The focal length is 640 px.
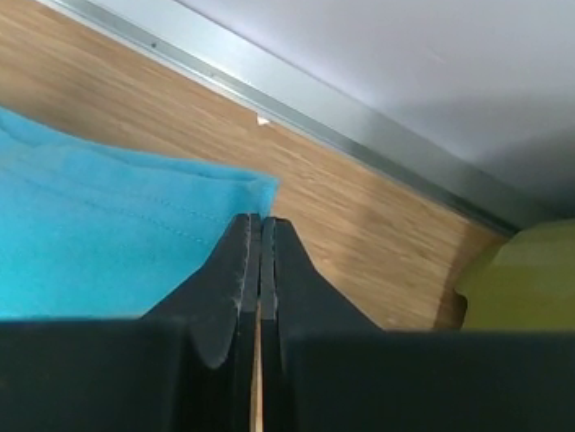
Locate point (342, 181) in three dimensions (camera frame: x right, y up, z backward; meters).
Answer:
(0.028, 0.018, -0.321)

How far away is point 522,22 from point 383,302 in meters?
0.156

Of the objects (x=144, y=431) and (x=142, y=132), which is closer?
(x=144, y=431)

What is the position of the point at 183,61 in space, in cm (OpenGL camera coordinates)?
(-4.8, 7.2, -28.9)

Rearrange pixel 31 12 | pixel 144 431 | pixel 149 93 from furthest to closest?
pixel 149 93 → pixel 31 12 → pixel 144 431

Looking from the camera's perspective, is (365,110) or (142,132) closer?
(142,132)

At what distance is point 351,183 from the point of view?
32.4cm

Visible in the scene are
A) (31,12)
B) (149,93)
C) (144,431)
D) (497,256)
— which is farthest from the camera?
(497,256)

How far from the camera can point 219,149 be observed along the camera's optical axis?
0.955ft

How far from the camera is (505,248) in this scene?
327 mm

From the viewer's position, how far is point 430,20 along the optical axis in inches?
9.74

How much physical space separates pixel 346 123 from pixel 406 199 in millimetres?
51

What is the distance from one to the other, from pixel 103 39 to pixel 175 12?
0.037m

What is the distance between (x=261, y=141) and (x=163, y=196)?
0.060m

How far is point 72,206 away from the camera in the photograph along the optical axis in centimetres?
25.0

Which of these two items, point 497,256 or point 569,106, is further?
point 497,256

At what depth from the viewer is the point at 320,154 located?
1.036ft

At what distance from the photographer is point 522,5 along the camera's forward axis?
22.2 centimetres

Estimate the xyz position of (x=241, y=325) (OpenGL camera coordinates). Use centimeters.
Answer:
(-0.6, -1.4, -8.6)

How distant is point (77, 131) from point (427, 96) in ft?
0.547

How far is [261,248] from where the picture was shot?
122 mm

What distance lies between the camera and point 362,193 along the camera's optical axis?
32.7 centimetres

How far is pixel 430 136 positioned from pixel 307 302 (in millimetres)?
277
